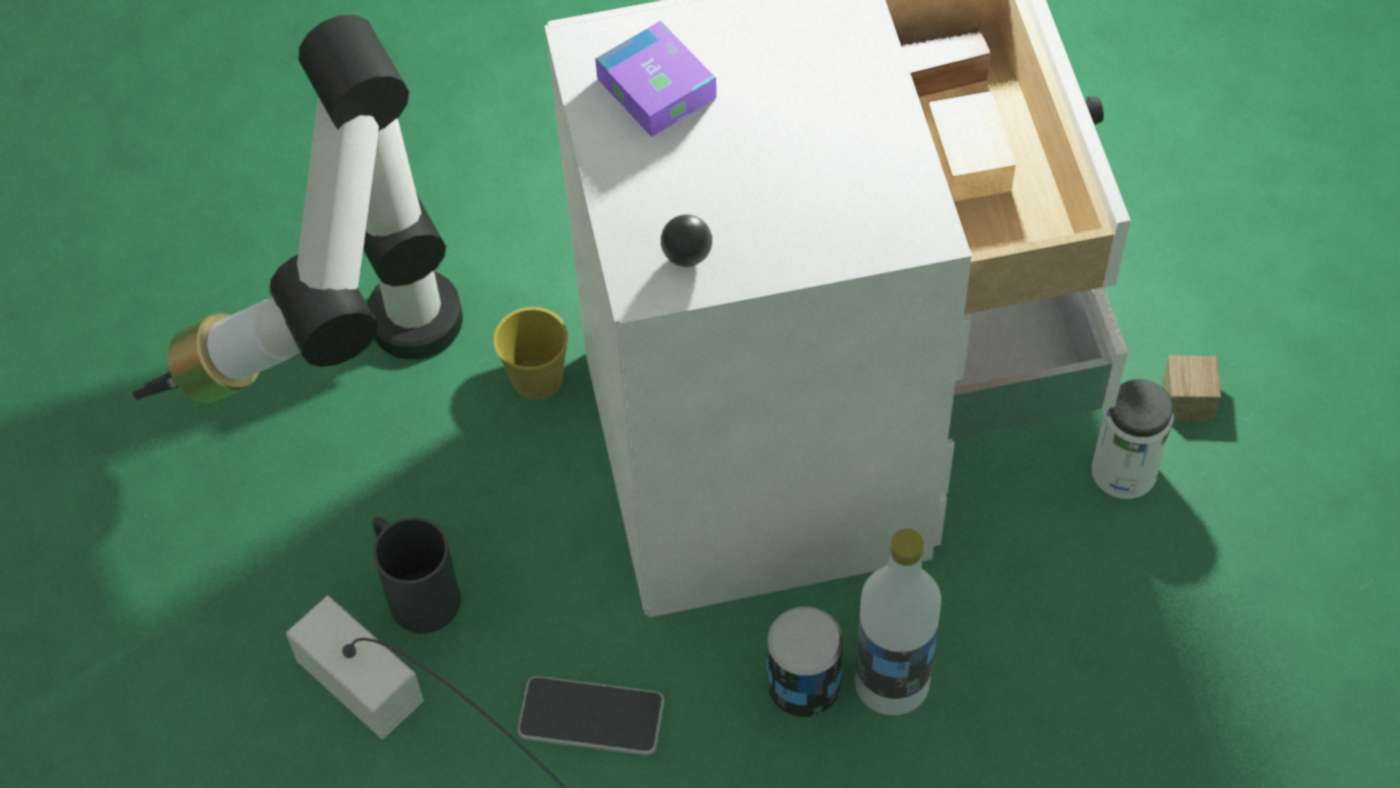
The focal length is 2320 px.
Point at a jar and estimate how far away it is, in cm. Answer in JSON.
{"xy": [1133, 439], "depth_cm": 236.4}
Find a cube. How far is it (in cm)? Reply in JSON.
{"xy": [1193, 387], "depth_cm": 247.9}
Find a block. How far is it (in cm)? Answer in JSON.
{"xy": [972, 146], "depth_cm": 210.6}
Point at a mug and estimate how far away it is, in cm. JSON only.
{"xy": [411, 561], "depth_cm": 242.0}
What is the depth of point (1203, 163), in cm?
269.9
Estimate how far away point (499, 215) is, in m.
2.685
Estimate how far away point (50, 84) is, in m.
2.804
